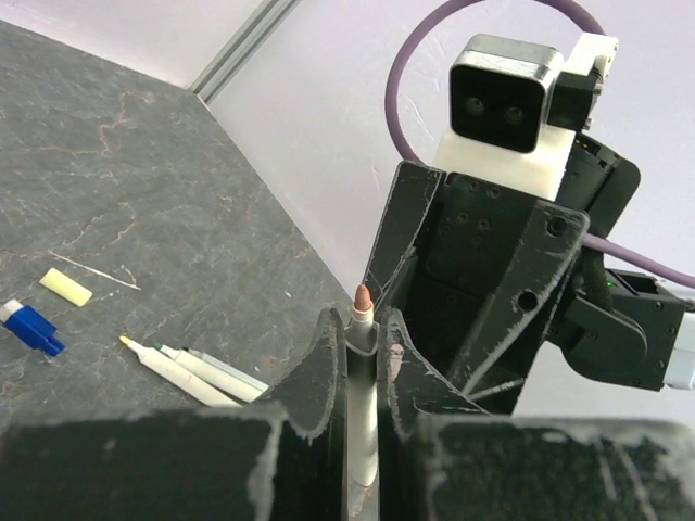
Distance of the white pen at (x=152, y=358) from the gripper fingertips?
24.4 centimeters away.

